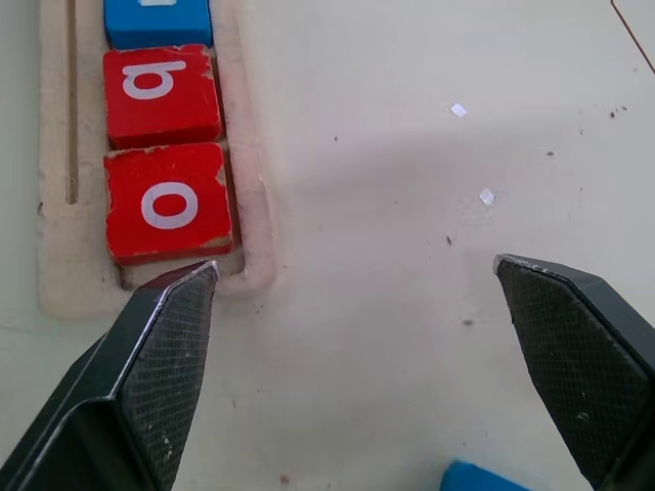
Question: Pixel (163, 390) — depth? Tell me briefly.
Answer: About 6.7 centimeters from the camera.

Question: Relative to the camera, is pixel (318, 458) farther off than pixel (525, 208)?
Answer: No.

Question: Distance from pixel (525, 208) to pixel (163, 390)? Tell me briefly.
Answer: Around 12.5 centimeters.

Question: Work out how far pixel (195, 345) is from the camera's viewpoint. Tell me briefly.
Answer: 8.4 centimeters from the camera.

